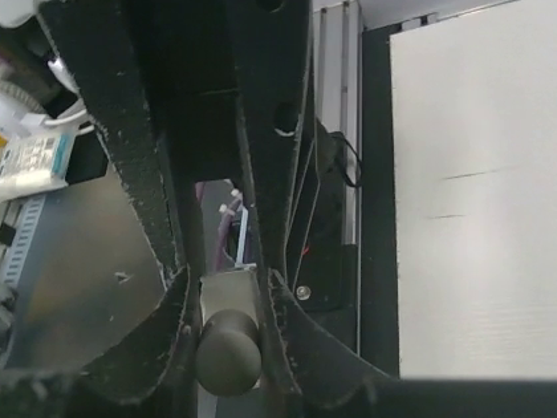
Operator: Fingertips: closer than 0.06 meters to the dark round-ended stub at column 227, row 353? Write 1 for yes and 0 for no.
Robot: 1
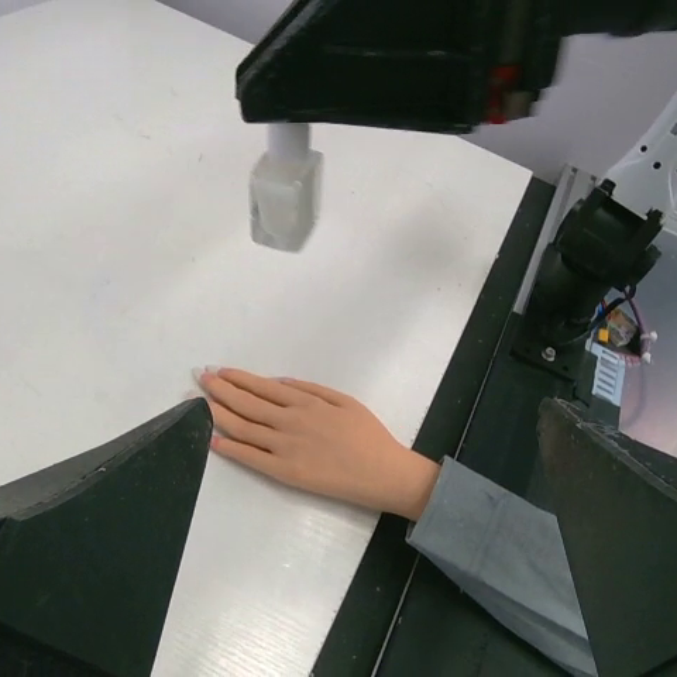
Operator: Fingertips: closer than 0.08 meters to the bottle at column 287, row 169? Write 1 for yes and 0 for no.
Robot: 0
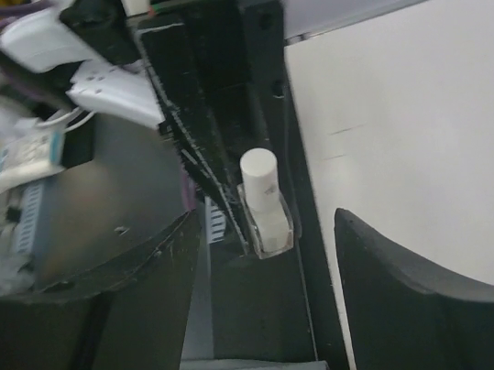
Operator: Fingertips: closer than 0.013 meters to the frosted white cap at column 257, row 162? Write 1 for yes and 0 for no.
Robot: 0
